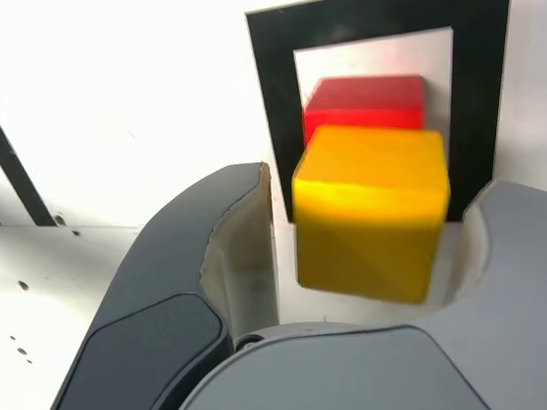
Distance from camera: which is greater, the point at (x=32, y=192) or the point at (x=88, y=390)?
point at (x=32, y=192)

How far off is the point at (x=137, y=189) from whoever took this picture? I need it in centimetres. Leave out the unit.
23.4

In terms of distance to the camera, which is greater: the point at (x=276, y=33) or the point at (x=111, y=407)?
point at (x=276, y=33)

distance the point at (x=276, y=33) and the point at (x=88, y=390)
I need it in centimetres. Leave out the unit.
14.9

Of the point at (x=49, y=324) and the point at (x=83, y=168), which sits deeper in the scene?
point at (x=49, y=324)

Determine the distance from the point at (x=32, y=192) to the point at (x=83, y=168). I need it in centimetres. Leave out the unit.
5.5

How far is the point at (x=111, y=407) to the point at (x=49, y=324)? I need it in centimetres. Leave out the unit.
35.3

